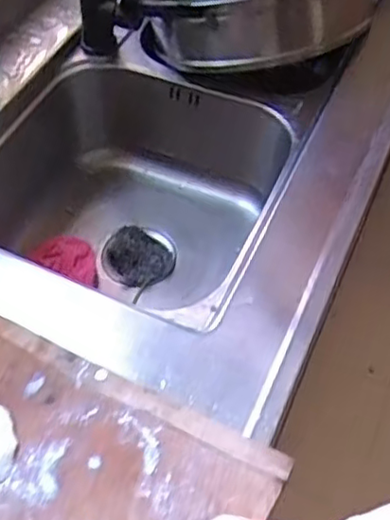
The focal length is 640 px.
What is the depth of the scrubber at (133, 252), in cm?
94.6
